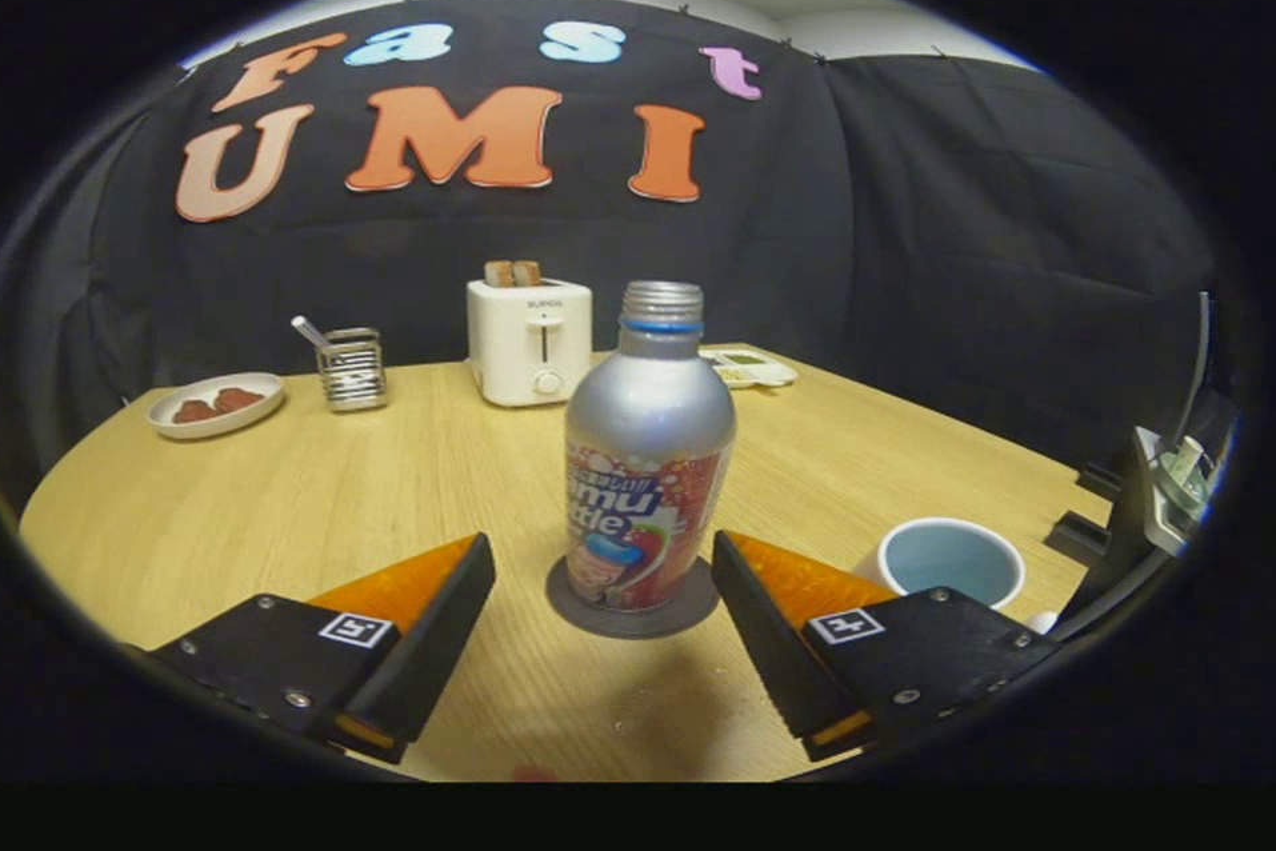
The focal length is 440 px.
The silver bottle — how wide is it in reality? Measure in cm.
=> 6 centimetres
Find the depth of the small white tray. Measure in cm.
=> 55 centimetres
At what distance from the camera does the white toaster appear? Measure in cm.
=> 41 centimetres
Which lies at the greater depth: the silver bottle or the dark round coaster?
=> the dark round coaster
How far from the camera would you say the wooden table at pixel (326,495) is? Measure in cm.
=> 26 centimetres
